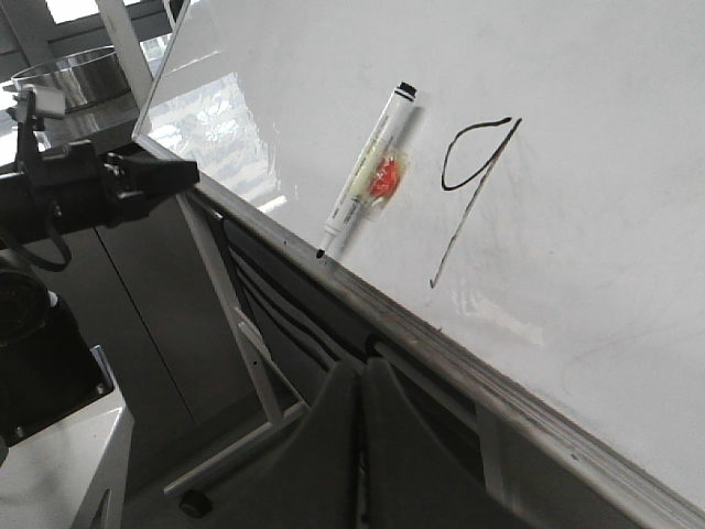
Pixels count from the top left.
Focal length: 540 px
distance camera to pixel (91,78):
1073 mm.
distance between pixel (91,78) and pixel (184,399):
739 mm.
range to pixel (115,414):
481 mm.
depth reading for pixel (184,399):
1301 mm.
